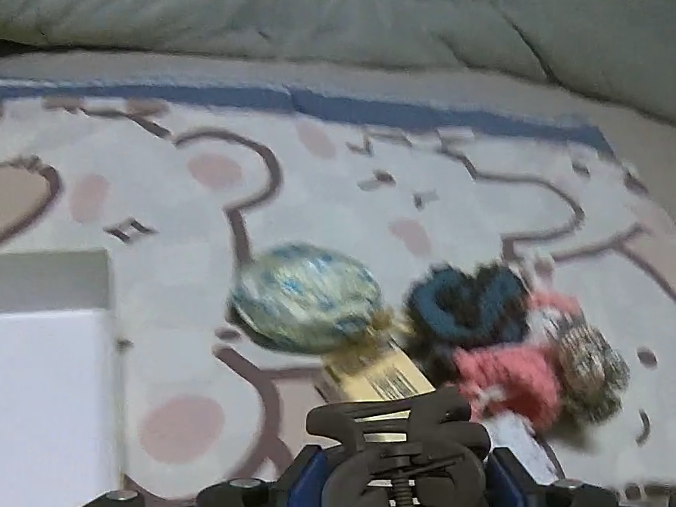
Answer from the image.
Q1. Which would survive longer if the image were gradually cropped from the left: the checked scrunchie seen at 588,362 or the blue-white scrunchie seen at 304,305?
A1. The checked scrunchie

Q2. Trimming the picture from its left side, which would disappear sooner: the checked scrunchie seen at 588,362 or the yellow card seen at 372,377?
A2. The yellow card

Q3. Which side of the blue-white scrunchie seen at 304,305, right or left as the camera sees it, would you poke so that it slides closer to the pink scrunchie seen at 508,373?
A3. Left

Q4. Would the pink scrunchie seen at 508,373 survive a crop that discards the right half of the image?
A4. No

